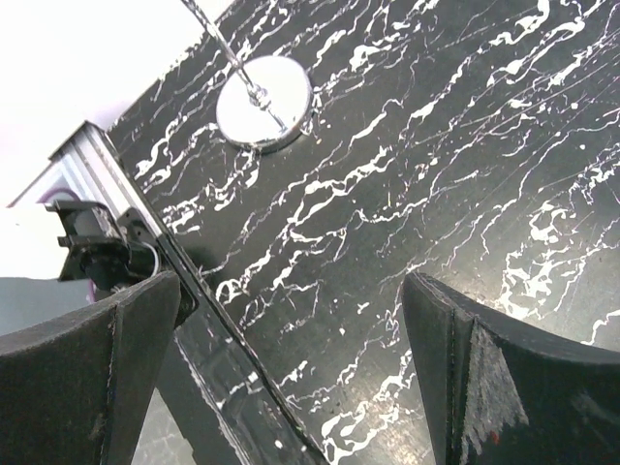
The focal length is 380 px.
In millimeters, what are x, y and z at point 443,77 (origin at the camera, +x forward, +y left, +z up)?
(458, -160, 192)

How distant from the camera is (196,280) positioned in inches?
19.49

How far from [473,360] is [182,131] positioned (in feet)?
1.86

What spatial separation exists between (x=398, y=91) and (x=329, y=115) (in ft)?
0.30

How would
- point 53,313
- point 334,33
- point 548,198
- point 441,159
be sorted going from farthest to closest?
point 53,313 > point 334,33 > point 441,159 > point 548,198

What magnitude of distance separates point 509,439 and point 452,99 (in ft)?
1.45

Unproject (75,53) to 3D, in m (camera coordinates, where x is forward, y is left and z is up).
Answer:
(0.558, 0.349, 0.270)

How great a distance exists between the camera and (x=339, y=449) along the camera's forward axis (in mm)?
385

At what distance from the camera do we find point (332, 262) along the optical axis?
441mm

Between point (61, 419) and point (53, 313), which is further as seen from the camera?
point (53, 313)

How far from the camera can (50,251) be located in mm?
373

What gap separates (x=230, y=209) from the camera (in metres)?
0.51

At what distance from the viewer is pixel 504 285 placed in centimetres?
37.6

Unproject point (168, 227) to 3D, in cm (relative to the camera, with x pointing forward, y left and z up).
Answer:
(53.4, 20.0, 1.3)

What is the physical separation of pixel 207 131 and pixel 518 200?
0.42 m

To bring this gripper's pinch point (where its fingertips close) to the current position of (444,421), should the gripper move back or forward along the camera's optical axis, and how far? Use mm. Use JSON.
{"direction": "back", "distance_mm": 43}

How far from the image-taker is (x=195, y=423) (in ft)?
1.45

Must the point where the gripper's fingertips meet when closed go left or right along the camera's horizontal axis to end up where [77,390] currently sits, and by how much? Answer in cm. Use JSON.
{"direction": "left", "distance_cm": 4.2}

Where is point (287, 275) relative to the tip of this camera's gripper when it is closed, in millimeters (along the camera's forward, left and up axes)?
(305, 20, -30)

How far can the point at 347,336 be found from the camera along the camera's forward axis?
1.355 ft

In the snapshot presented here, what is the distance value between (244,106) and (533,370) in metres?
0.51

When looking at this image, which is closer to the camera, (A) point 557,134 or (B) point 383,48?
(A) point 557,134

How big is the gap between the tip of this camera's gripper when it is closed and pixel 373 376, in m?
0.28

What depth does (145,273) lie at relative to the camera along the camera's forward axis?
1.584ft

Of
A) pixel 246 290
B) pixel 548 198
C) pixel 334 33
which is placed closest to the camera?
pixel 548 198

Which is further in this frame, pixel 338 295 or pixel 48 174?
pixel 48 174
